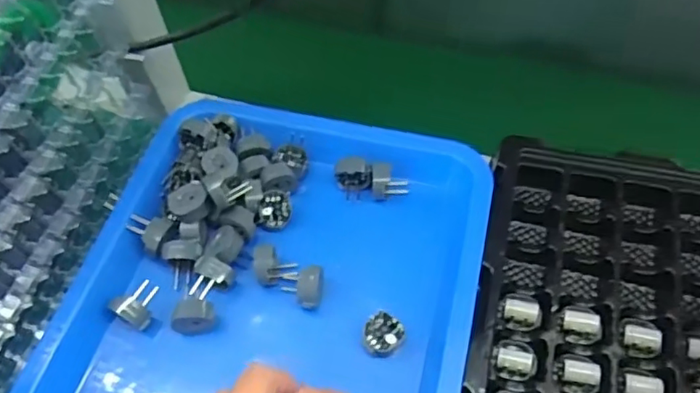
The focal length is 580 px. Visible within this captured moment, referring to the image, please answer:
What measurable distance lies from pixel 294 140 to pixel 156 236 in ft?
0.418

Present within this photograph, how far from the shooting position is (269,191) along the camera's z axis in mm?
440

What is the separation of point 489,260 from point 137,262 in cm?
25.0

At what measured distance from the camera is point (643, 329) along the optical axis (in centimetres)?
37.0

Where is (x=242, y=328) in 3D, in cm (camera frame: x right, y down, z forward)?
(-7.9, 9.7, 42.1)

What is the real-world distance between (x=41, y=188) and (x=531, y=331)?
320mm

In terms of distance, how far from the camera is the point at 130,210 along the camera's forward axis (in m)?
0.421

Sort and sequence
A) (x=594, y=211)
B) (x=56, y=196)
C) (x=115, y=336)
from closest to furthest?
(x=56, y=196)
(x=594, y=211)
(x=115, y=336)

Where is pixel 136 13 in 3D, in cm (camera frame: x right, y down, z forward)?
(-16.0, -13.8, 43.3)

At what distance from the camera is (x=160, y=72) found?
481mm

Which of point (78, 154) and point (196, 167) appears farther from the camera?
point (196, 167)

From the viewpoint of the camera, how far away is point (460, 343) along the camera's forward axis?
1.167 ft

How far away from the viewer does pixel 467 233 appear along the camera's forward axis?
15.61 inches

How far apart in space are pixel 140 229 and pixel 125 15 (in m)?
0.157

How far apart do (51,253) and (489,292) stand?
0.282 meters

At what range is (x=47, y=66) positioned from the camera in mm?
341

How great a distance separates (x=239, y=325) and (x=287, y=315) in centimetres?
3.6

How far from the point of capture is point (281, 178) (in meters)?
0.438

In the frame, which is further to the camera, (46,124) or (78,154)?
(78,154)

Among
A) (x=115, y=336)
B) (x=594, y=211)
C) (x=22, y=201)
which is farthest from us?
(x=115, y=336)

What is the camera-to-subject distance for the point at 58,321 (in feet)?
1.230

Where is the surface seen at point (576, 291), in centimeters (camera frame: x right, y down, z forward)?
(15.9, 6.7, 40.5)
